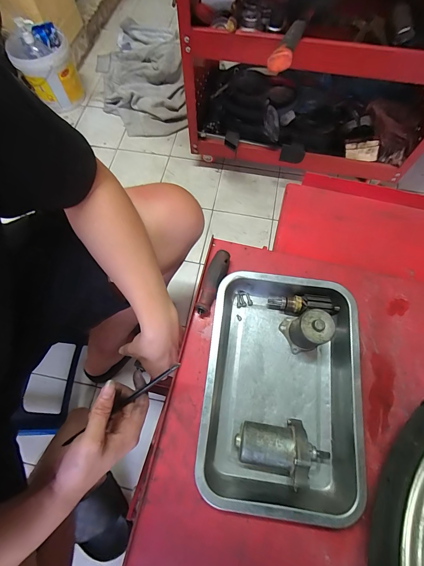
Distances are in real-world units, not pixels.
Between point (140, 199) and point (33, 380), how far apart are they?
59.0 cm

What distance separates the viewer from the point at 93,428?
0.319m

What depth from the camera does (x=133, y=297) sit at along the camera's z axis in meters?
0.390

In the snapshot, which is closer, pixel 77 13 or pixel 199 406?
pixel 199 406

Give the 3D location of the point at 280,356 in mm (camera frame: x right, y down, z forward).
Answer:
(108, 115, 439)

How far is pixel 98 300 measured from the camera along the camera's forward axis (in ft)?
1.533

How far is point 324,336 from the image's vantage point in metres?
0.380

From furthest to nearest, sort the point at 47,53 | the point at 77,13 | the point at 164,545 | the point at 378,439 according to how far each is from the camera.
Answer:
the point at 77,13, the point at 47,53, the point at 378,439, the point at 164,545

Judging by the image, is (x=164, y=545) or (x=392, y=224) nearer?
(x=164, y=545)

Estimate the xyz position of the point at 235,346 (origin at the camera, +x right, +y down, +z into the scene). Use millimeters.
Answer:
(37, 100, 444)

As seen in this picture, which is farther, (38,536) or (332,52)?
(332,52)

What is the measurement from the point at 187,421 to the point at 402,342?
1.175 feet

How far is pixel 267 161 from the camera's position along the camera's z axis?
88.3cm

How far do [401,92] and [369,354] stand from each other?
2.721 feet

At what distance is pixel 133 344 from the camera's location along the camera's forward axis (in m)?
0.423

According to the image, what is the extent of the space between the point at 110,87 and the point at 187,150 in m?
0.457

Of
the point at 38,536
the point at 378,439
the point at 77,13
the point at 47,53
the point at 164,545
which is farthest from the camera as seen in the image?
the point at 77,13

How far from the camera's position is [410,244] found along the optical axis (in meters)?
0.507

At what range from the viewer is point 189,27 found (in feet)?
2.024

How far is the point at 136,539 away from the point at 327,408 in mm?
310

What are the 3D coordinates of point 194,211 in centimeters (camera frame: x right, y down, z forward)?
(-3.0, -12.1, 47.6)

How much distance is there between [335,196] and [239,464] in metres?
0.503

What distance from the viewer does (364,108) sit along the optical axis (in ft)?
2.736
